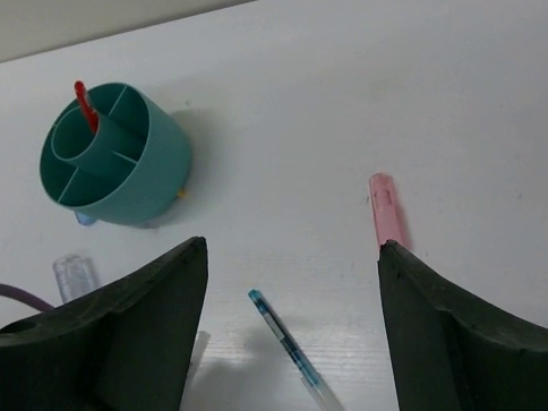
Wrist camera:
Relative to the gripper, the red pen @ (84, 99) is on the left.
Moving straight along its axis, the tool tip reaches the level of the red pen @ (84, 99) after 0.266 metres.
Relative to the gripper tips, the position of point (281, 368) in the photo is lower.
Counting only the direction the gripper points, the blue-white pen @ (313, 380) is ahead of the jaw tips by 0.048 metres.
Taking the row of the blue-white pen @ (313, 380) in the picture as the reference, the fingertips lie above it.
